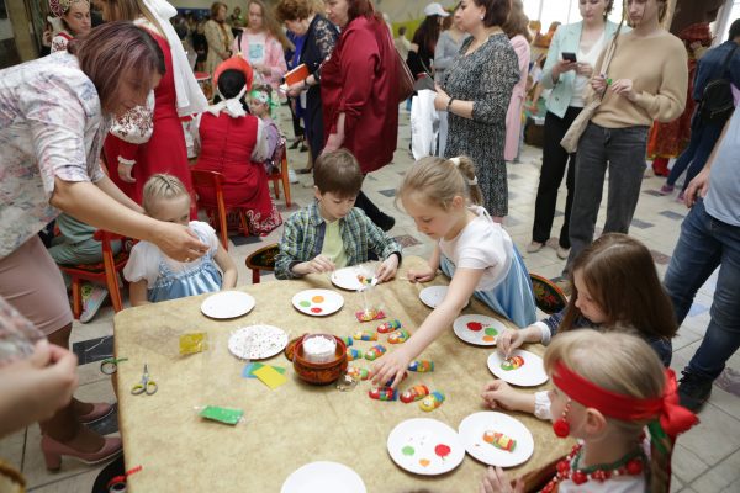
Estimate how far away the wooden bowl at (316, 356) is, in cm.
123.4
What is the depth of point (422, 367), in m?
1.332
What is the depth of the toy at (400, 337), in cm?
145.1
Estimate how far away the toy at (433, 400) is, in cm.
119.9
